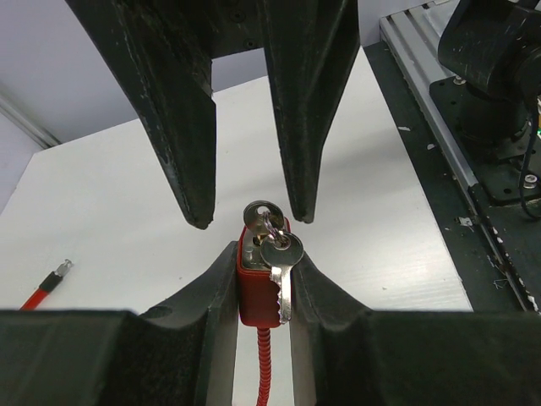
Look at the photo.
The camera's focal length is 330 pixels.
depth of the spot at (305, 238) = 37.1 cm
the spot at (84, 252) depth estimate = 47.4 cm
which farther the spot at (238, 171) or the spot at (386, 266) = The spot at (238, 171)
far object the spot at (401, 79) vs the spot at (483, 128) = The spot at (401, 79)
point-to-point distance the spot at (238, 171)–the spot at (386, 266) = 24.1 cm
sensor-to-spot at (16, 303) distance = 46.0 cm
line length the spot at (305, 238) to the spot at (483, 128) = 22.2 cm
